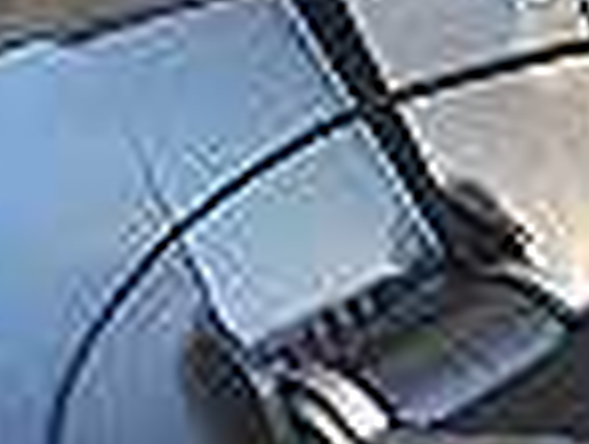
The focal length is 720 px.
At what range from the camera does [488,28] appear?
0.59 m

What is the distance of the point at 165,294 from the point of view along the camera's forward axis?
0.44 meters

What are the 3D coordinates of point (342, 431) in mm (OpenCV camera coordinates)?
(24, 108, 380)

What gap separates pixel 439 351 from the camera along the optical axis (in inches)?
16.25

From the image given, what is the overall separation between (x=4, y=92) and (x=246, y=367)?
22.3cm

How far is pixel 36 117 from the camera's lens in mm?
430

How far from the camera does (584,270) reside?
59.4 centimetres

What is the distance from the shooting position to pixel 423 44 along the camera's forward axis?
0.56 metres

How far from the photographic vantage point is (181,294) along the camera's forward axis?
450 mm

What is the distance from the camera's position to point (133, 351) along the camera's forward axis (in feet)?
1.41

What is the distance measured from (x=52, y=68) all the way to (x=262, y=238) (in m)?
0.18

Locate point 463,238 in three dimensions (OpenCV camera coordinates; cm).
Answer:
(12.3, 1.2, 55.2)

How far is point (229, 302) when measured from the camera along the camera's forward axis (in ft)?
1.52

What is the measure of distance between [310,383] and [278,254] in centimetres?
12.0

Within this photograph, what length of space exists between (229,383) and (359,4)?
29.1 cm

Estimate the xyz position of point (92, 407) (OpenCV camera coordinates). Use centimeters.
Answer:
(-11.7, 10.8, 41.1)
